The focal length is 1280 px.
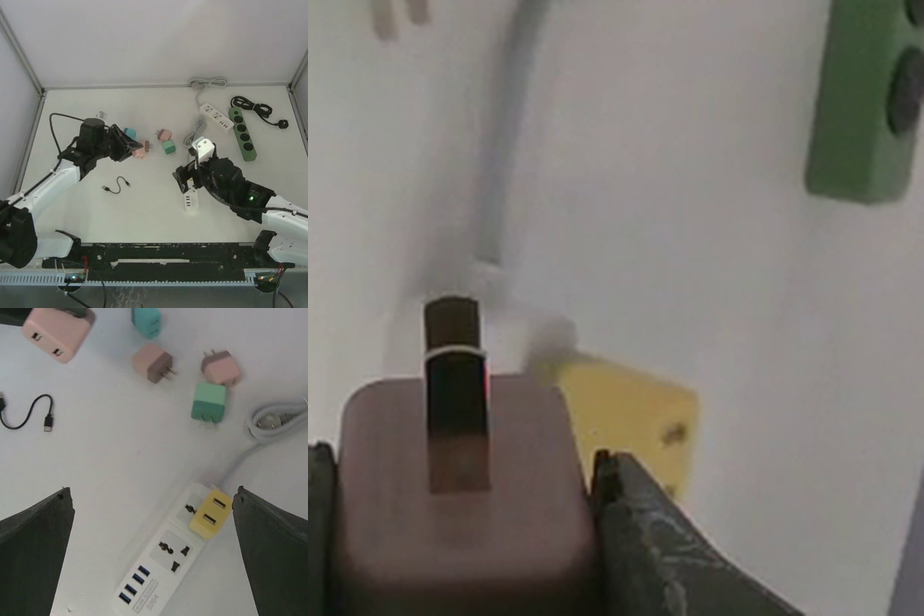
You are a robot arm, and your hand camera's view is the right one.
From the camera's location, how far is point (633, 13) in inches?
16.52

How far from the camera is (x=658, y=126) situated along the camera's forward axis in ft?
1.478

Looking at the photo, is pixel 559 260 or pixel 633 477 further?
pixel 559 260

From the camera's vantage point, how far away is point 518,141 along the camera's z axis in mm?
384

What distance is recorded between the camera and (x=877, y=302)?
2.178 ft

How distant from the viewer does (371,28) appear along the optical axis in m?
0.322

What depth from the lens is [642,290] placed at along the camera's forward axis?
46.8cm

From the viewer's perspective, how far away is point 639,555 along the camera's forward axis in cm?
10.7

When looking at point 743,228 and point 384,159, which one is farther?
point 743,228

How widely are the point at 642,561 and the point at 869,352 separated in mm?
579

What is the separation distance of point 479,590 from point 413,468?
0.017 metres

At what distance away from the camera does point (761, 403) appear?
1.897 ft

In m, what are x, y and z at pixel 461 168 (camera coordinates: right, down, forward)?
(-0.045, -0.040, 0.365)

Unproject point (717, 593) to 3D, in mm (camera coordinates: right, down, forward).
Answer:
(7, 22, 99)

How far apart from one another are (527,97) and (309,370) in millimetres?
109

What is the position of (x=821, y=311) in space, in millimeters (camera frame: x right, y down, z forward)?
(93, 2, 605)

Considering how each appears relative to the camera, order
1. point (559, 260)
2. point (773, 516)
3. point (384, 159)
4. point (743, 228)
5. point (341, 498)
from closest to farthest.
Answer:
point (341, 498)
point (384, 159)
point (559, 260)
point (743, 228)
point (773, 516)

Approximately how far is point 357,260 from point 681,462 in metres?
0.106

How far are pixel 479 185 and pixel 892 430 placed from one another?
1.371 ft

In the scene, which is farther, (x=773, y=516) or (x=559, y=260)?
(x=773, y=516)

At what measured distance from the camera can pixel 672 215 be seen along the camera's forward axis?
47.3 centimetres

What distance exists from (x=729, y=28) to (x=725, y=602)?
0.396 m

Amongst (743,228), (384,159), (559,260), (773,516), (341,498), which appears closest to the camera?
(341,498)
